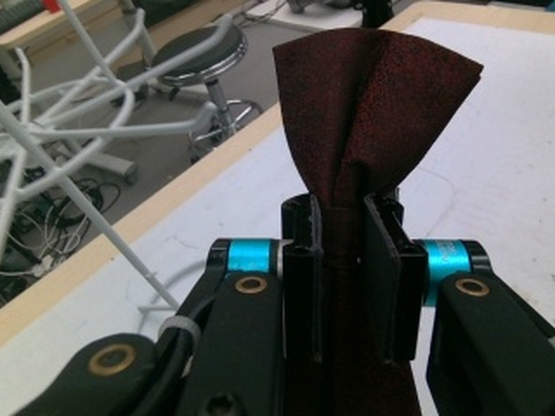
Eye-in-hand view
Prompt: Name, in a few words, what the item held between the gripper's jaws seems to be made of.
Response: Dark red fabric

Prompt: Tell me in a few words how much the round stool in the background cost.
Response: Can't tell from the photo.

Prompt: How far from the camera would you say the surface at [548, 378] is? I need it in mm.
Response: 46 millimeters

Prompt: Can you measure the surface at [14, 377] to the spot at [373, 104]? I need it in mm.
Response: 386 millimeters

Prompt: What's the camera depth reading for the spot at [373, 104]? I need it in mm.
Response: 91 millimeters

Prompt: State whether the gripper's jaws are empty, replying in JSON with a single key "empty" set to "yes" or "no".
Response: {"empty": "no"}

